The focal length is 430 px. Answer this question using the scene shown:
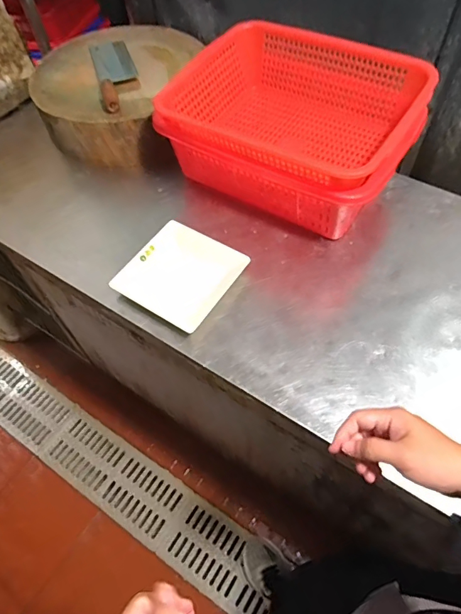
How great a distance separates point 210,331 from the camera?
75.2 cm

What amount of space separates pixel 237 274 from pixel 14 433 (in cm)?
114.8

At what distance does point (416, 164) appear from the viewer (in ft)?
5.987

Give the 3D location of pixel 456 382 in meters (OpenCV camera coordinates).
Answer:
(0.356, 0.118, 0.679)

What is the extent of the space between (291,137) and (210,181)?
187 mm

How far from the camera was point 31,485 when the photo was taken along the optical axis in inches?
54.80

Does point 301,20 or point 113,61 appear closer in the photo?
point 113,61

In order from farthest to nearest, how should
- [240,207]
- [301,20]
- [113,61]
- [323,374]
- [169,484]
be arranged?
1. [301,20]
2. [169,484]
3. [113,61]
4. [240,207]
5. [323,374]

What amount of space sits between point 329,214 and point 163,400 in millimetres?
667

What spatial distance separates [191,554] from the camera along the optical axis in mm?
1268

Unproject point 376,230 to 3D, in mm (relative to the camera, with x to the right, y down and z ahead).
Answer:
(293, -154, 865)

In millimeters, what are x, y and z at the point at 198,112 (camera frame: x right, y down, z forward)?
(-67, -402, 893)

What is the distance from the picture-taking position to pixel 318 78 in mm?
894

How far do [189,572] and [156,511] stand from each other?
198 millimetres

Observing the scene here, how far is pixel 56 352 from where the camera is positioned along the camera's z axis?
1641 millimetres

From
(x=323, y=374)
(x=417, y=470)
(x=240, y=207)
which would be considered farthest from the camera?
(x=240, y=207)

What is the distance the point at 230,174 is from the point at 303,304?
29.9 cm

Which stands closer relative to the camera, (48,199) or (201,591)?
(48,199)

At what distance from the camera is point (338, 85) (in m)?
0.881

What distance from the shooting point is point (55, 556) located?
49.65 inches

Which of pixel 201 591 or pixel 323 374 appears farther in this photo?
pixel 201 591

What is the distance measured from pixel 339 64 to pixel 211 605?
1.359 m

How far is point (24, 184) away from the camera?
3.290 ft
